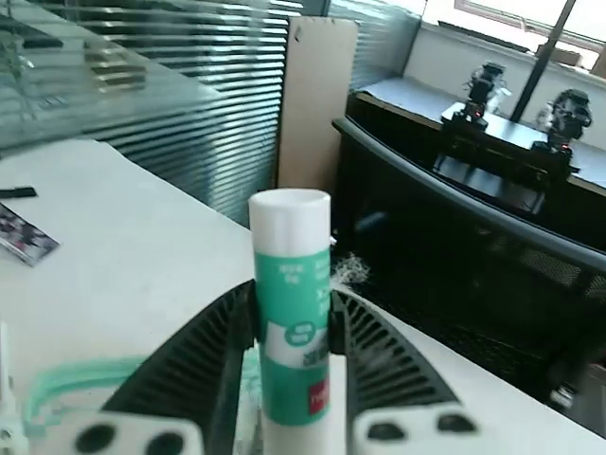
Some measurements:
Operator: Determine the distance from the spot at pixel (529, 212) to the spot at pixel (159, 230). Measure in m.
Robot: 0.968 m
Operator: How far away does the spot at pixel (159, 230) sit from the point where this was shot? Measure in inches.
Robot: 24.6 in
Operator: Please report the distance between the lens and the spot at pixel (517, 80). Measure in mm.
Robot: 1772 mm
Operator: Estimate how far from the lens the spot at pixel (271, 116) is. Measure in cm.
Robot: 122.7 cm
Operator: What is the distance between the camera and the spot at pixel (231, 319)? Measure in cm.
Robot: 11.0 cm
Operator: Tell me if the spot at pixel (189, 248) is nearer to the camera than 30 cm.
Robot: no
